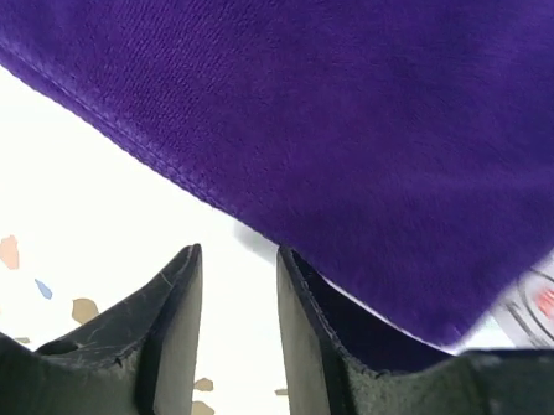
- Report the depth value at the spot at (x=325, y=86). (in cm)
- 12.9 centimeters
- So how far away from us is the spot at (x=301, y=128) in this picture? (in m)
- 0.135 meters
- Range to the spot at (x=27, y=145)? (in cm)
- 16.7 centimeters
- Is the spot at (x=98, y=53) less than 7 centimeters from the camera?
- Nope
